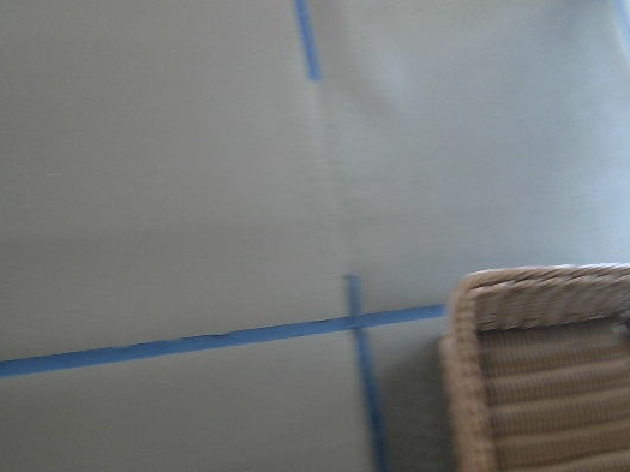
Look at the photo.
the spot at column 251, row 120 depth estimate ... 44.4 cm
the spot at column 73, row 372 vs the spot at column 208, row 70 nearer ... the spot at column 73, row 372
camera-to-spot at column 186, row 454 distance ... 34.4 cm
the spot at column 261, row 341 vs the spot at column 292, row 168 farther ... the spot at column 292, row 168
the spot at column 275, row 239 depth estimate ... 41.4 cm
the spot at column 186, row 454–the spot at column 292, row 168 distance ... 22.2 cm
